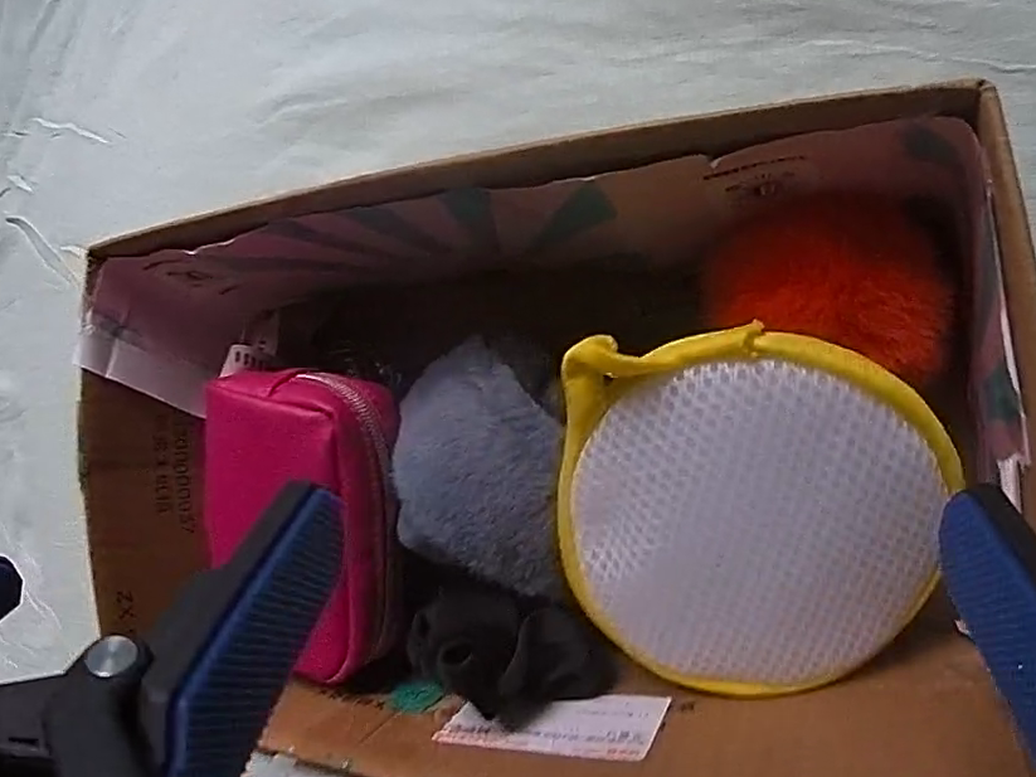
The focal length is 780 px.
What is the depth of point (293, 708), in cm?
20.8
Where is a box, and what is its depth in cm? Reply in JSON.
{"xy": [909, 742], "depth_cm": 14.7}
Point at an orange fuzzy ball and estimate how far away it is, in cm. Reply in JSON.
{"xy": [846, 270], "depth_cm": 19.5}
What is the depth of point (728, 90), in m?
0.27
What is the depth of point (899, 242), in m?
0.20
